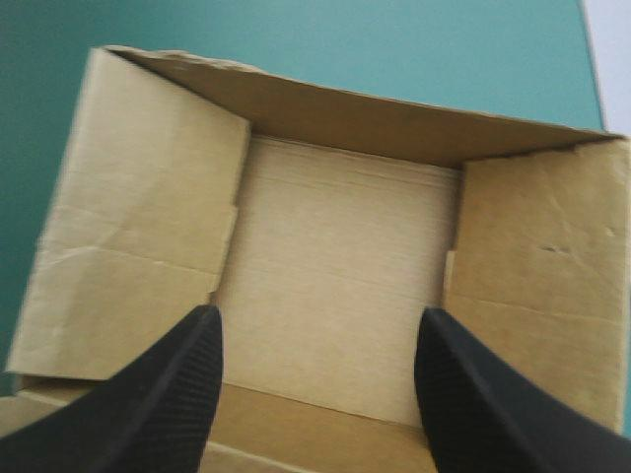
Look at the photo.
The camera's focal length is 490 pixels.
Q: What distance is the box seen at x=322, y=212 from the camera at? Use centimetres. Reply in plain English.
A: The box lies at roughly 35.3 centimeters from the camera.
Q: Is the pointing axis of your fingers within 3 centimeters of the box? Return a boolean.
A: False
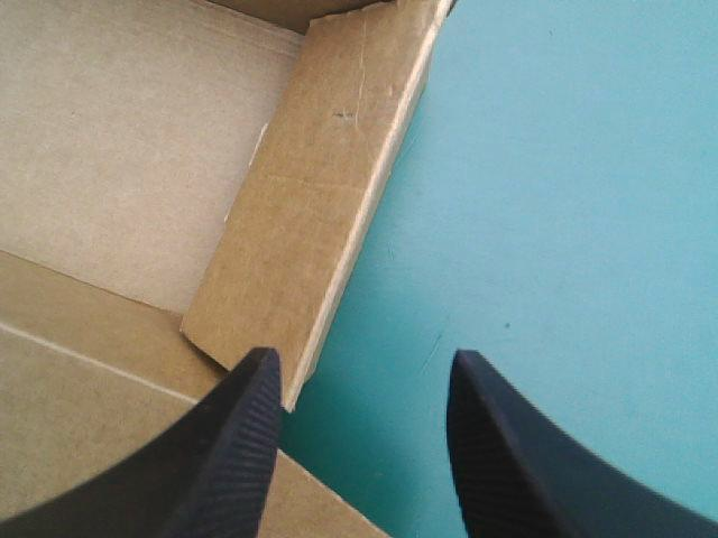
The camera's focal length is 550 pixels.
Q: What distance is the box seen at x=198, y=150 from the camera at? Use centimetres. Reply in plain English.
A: The box lies at roughly 31.3 centimeters from the camera.
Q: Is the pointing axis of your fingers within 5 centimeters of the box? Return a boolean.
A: False
